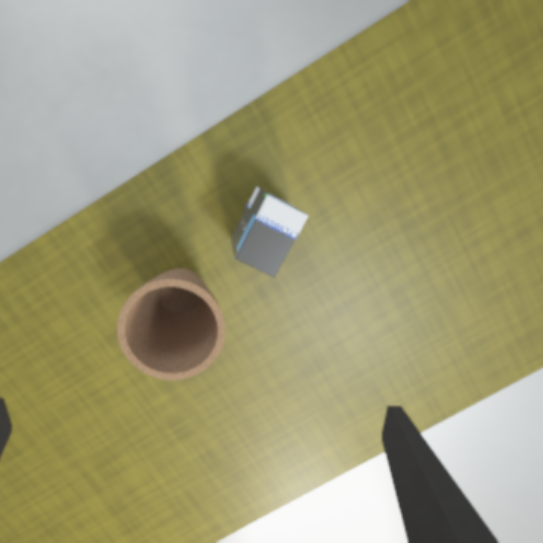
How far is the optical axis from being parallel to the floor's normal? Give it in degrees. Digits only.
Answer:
16
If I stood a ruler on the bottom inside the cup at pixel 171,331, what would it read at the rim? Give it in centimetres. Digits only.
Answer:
7
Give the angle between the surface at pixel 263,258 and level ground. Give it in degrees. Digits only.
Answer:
0
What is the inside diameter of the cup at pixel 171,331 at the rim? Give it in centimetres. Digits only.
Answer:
5
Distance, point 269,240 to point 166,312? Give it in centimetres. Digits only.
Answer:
11
